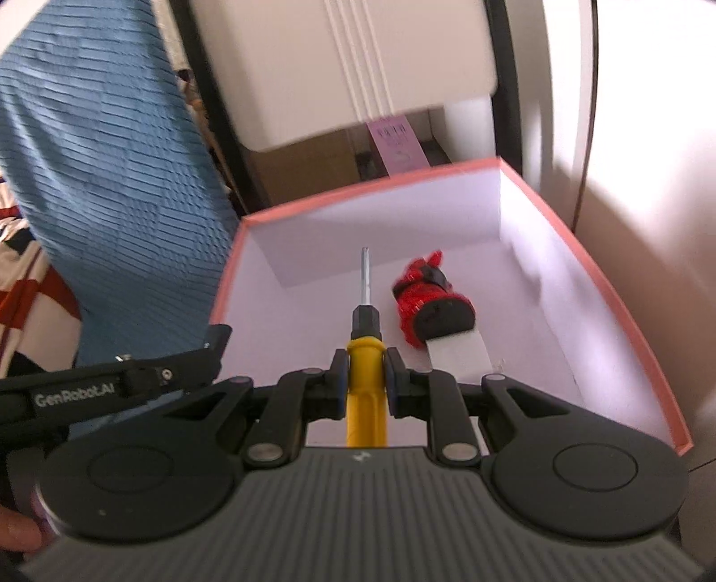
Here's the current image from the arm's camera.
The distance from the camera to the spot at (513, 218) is thirty-five centimetres.
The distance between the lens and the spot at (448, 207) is thirty-seven centimetres.
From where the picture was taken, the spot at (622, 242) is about thirty centimetres away.
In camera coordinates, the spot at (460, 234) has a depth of forty centimetres.
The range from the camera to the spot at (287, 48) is twenty-seven centimetres.
